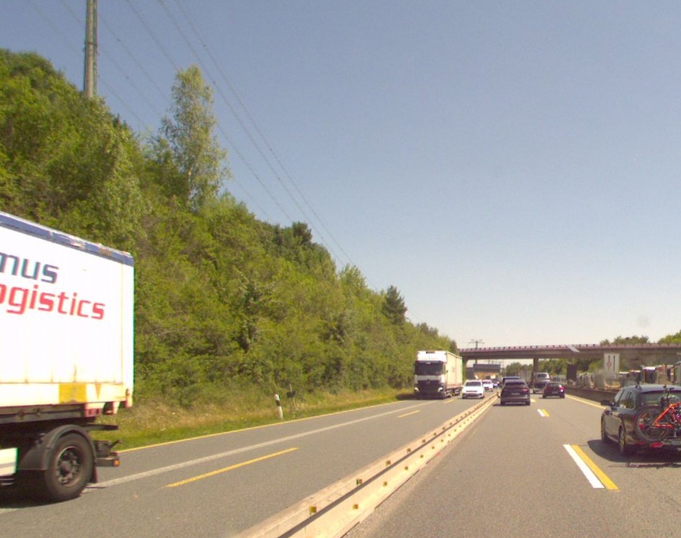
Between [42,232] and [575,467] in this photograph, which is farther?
[575,467]

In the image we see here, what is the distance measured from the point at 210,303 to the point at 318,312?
22.0 meters

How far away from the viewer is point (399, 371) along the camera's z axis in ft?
207

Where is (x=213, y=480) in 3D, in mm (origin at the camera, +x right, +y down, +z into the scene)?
(-1909, 3302, 10244)

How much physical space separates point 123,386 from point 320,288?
49338 millimetres

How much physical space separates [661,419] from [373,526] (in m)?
5.85

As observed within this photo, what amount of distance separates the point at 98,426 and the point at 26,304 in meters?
2.17

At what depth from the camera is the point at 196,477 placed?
35.3 ft

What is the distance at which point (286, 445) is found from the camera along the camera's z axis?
50.5 feet

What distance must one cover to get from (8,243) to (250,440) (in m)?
9.90

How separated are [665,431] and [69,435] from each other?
351 inches

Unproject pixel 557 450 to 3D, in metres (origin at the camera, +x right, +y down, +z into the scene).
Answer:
(4.54, 3.73, 12.10)

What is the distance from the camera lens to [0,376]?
8.10 meters

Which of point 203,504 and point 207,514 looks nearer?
point 207,514

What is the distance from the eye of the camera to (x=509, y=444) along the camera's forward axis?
45.4 feet

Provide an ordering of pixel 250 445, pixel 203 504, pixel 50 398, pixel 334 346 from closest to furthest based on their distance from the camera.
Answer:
pixel 203 504
pixel 50 398
pixel 250 445
pixel 334 346

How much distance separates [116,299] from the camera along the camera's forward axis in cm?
1018

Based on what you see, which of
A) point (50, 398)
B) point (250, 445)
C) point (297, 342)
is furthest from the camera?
point (297, 342)

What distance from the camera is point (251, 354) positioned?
3134cm

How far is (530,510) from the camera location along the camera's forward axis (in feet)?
21.7

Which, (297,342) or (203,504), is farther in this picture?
(297,342)

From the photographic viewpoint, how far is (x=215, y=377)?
1124 inches

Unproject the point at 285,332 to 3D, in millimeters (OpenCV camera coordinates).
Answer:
(-2768, 3652, 37138)
